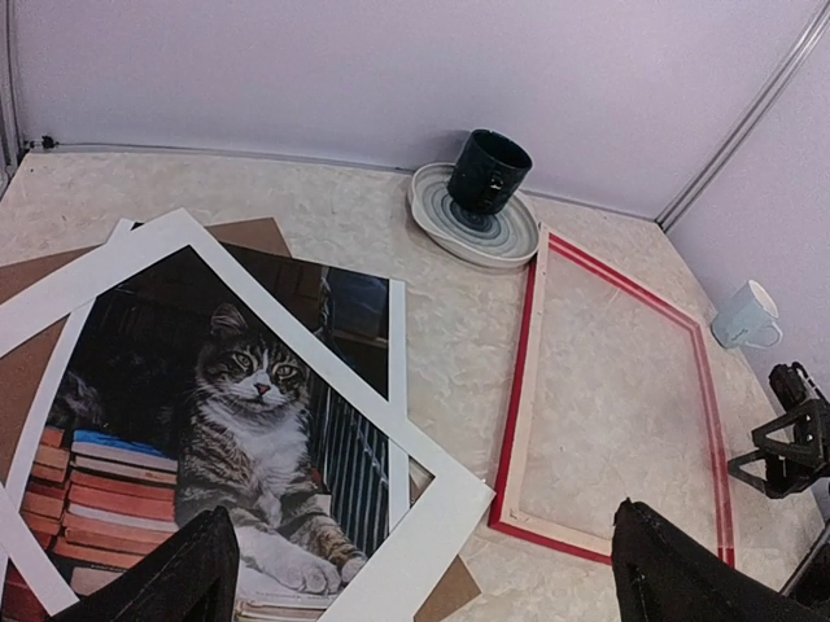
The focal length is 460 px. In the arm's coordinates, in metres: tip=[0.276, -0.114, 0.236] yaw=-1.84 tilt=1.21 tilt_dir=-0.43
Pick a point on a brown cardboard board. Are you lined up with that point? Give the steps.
Brown cardboard board: at (21, 368)
Spot straight below the gripper: (293, 603)
Gap right in the picture ~ -0.242 m
Gap up in the picture ~ 0.121 m
Picture right, in the arm's axes = (cos(yaw), sin(yaw)) = (cos(-1.84), sin(-1.84)) = (-0.266, -0.964)
Picture up, in the arm's axes = (-sin(yaw), cos(yaw)) = (0.964, -0.266)
Move = gap right * picture right + gap up * picture up = -0.242 * (-0.266, -0.964) + 0.121 * (0.964, -0.266) = (0.181, 0.201) m
Goal = tip + move = (0.276, -0.114) + (0.181, 0.201) = (0.457, 0.087) m
Distance to move = sqrt(0.181**2 + 0.201**2) = 0.270 m
Lined up (within 0.02 m)? 0.270 >= 0.02, so no
